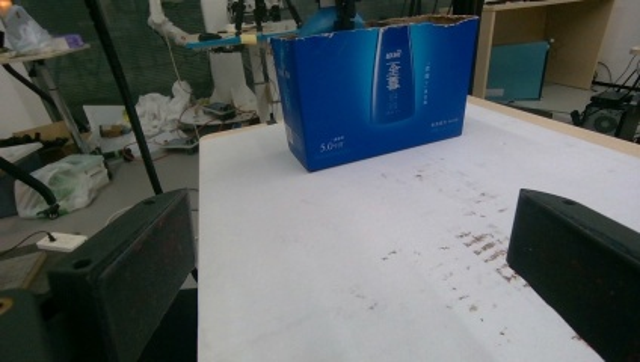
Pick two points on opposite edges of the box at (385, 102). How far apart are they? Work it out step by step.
Actual span: about 16.5 cm
Edge pixels: (373, 24), (393, 149)
Apparent span = sqrt((393 - 373)^2 + (149 - 24)^2) = 127 px
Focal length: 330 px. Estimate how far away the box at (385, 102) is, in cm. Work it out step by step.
Distance from the camera = focal length * actual span / apparent span = 330 * 16.5 / 127 = 42.9 cm
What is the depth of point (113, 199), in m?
1.916
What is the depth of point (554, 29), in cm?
269.0
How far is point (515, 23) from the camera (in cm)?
263.3
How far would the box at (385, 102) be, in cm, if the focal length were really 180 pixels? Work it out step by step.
Distance from the camera = focal length * actual span / apparent span = 180 * 16.5 / 127 = 23.4 cm
